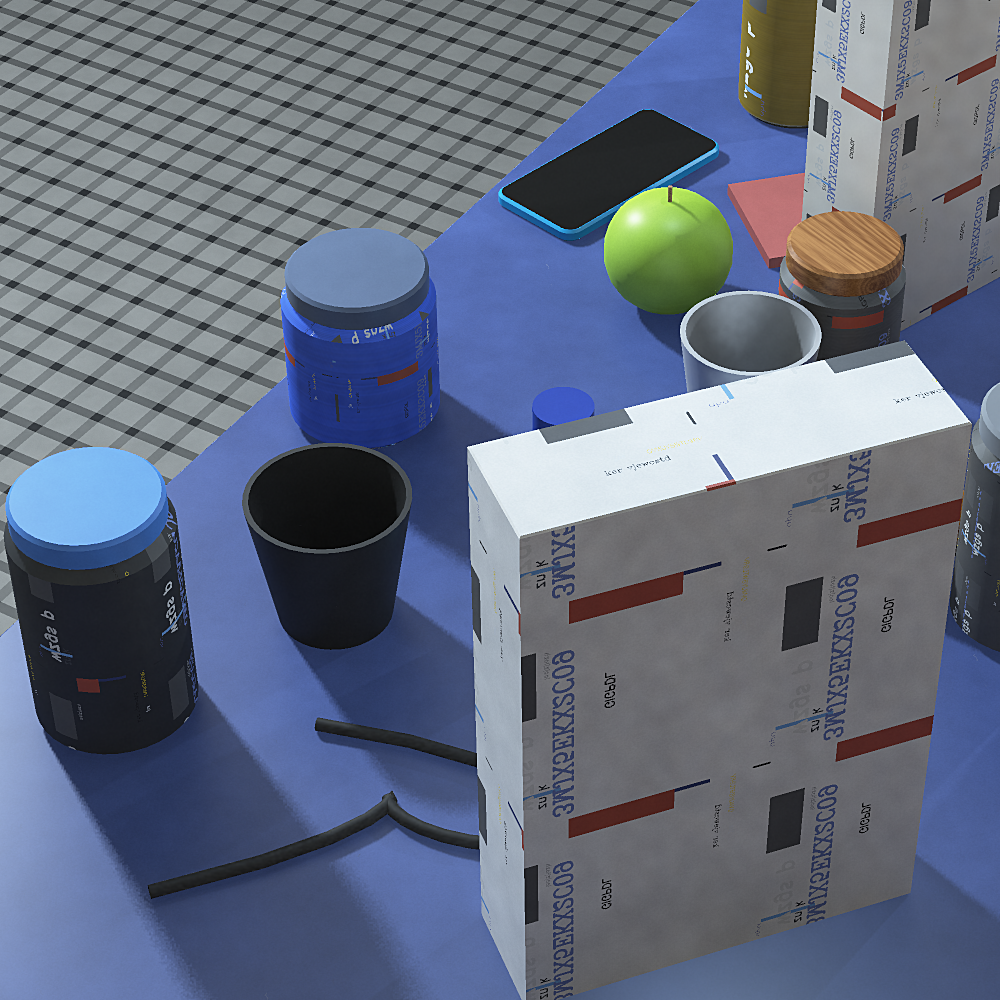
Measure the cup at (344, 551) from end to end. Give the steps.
Physical span: about 10.3 cm
Edge pixels: (309, 445), (373, 637)
Span in pixels = sqrt((373 - 309)^2 + (637 - 445)^2) = 202 px
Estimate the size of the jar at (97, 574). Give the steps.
Physical span: about 15.0 cm
Edge pixels: (77, 449), (127, 751)
Span in pixels = sqrt((127 - 77)^2 + (751 - 449)^2) = 306 px
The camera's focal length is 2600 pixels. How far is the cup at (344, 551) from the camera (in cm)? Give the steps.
Distance = focal length * physical span / span in pixels = 2600 * 10.3 / 202 = 132.6 cm
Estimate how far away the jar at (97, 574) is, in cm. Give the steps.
Distance = focal length * physical span / span in pixels = 2600 * 15.0 / 306 = 127.5 cm
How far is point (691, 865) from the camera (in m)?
1.127
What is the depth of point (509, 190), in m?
1.628
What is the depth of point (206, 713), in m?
1.294
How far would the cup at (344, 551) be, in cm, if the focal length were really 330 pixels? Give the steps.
Distance = focal length * physical span / span in pixels = 330 * 10.3 / 202 = 16.8 cm
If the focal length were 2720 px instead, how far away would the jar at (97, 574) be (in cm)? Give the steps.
Distance = focal length * physical span / span in pixels = 2720 * 15.0 / 306 = 133.3 cm
